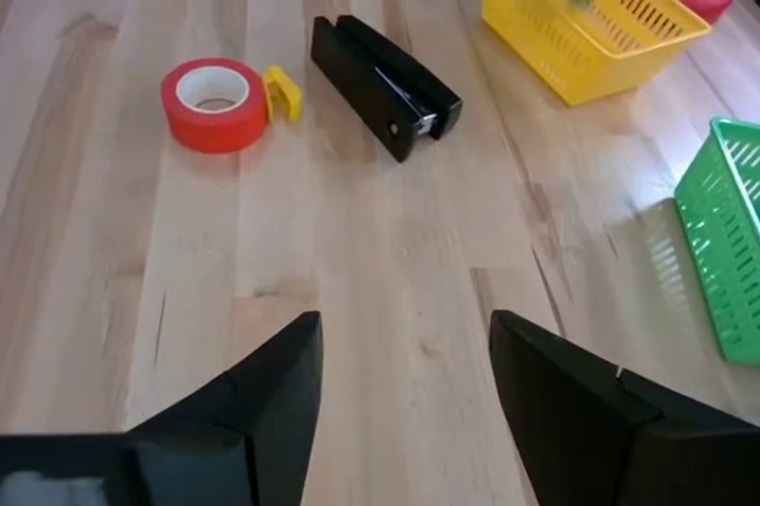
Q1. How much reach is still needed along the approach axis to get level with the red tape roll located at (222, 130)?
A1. Something like 18.9 cm.

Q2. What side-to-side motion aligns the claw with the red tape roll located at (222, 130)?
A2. Approximately 9.8 cm left.

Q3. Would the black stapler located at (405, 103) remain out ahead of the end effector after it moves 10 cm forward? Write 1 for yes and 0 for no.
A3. 1

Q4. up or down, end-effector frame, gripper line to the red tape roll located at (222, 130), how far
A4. Looks like 3.0 cm up.

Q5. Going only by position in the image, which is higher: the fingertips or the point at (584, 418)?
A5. The fingertips are higher in the image.

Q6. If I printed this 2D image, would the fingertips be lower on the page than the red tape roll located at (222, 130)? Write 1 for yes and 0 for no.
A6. 1.

